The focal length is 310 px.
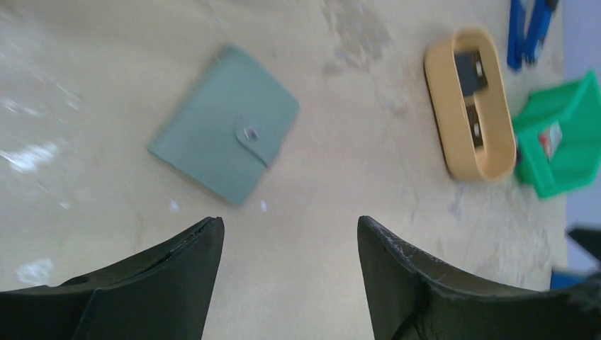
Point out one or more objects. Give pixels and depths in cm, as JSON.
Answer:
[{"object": "grey-green card holder", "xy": [223, 131], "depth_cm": 22.9}]

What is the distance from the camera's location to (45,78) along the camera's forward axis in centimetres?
18.8

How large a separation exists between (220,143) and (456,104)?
0.274 m

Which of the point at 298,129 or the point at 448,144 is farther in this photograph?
the point at 448,144

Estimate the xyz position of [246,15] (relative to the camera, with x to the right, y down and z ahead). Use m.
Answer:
(-0.051, -0.136, 0.260)

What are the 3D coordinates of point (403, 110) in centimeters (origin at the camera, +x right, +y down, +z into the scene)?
(11.5, -7.3, 35.5)

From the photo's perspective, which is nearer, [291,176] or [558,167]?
[291,176]

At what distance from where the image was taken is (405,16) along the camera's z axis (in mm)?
368

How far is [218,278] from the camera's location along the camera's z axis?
0.235 meters

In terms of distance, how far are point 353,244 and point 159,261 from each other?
0.241m

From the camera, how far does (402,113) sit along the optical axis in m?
0.354

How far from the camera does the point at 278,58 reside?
0.274 metres

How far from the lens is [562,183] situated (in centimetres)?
45.6

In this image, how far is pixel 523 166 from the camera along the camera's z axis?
459 millimetres

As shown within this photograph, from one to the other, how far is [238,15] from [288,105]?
88 millimetres

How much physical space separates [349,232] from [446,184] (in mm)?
168

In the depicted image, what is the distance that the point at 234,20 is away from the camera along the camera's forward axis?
25.4 centimetres

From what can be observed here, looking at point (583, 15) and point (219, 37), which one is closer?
point (219, 37)
